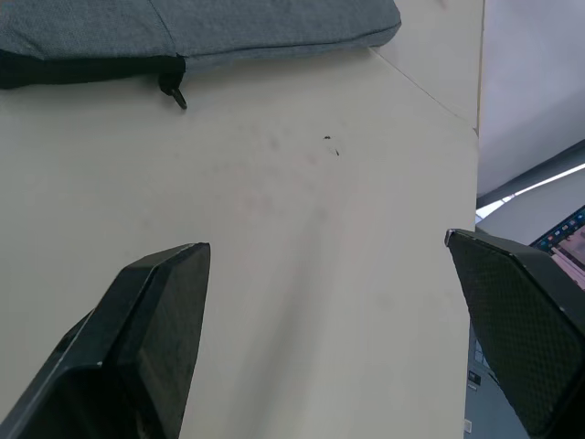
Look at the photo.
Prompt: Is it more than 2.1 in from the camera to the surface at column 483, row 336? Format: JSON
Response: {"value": true}

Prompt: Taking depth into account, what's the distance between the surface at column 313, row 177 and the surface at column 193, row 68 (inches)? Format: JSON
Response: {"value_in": 3.5}

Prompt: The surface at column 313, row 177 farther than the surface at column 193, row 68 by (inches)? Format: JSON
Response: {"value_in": 1.9}

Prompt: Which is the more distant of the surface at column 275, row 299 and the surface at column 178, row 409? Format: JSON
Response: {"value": "surface at column 275, row 299"}

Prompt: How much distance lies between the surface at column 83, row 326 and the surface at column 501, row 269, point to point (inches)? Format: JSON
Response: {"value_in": 3.2}

